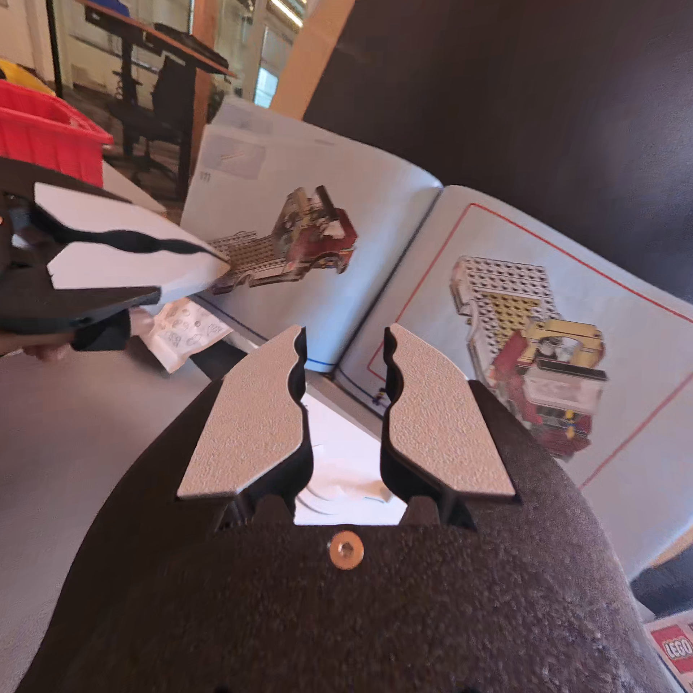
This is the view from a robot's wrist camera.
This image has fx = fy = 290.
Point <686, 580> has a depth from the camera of 31.2 centimetres.
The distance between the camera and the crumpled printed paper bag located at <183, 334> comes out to 34.0 centimetres.
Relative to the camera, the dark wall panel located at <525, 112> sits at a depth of 14.8 centimetres.
